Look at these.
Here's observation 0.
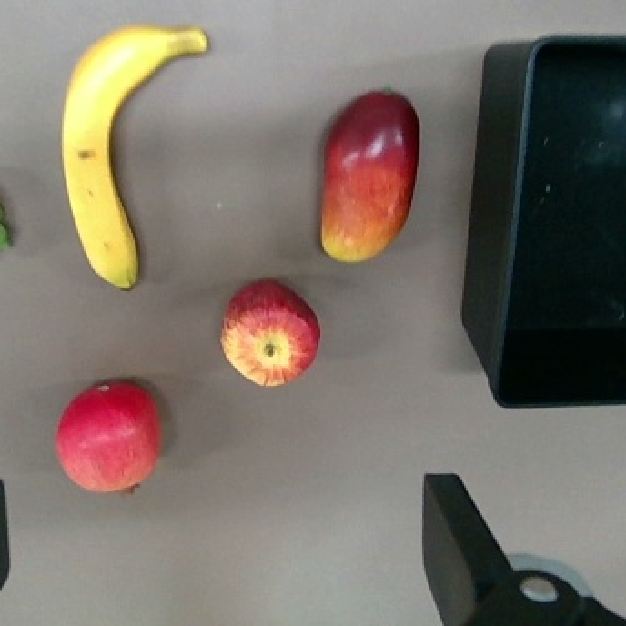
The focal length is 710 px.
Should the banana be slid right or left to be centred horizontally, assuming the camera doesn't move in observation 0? right
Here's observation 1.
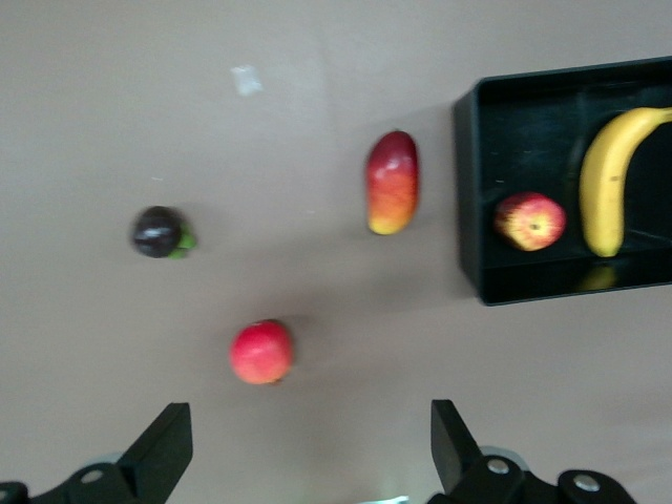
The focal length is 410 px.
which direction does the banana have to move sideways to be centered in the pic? left
